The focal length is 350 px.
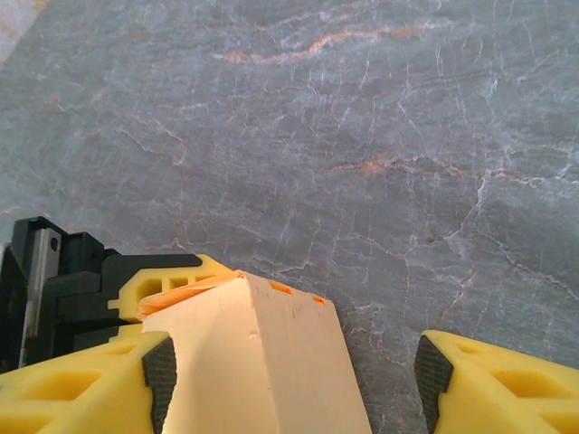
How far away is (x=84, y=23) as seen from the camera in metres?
0.424

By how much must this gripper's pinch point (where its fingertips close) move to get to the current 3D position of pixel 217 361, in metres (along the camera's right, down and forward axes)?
(-0.022, 0.006, 0.006)

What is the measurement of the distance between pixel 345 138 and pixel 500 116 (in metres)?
0.090

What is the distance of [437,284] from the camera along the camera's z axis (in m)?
0.183

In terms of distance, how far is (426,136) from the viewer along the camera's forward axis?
0.210 meters

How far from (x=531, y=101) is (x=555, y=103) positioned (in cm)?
1.1

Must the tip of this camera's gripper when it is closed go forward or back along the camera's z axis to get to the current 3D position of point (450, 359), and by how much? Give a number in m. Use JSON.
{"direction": "back", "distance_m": 0.019}

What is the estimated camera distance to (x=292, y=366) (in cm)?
10.7

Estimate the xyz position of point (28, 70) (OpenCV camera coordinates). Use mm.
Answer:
(-336, -182, 445)

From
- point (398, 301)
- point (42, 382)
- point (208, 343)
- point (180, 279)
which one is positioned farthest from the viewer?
point (398, 301)

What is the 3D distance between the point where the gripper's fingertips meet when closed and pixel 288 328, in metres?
0.022

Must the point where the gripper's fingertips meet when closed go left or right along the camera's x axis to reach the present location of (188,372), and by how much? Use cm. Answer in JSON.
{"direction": "left", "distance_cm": 3.1}

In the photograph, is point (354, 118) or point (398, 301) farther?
point (354, 118)

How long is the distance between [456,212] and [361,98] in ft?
0.327

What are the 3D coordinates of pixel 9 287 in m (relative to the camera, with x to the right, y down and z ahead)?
(-0.091, 0.024, 0.112)

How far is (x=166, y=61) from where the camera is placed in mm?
335

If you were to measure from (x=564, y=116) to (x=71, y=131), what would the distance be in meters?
0.413

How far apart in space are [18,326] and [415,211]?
0.187 metres

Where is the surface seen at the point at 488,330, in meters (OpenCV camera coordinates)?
(0.093, 0.056, 0.168)

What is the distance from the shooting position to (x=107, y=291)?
138 mm

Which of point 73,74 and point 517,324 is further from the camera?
point 73,74

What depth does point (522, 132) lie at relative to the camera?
189mm

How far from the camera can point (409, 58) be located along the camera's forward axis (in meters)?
0.231

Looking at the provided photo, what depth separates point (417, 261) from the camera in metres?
0.190

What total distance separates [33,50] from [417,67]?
494mm

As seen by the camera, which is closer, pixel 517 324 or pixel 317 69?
pixel 517 324

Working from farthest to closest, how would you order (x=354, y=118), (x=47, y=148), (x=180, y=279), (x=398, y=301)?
1. (x=47, y=148)
2. (x=354, y=118)
3. (x=398, y=301)
4. (x=180, y=279)
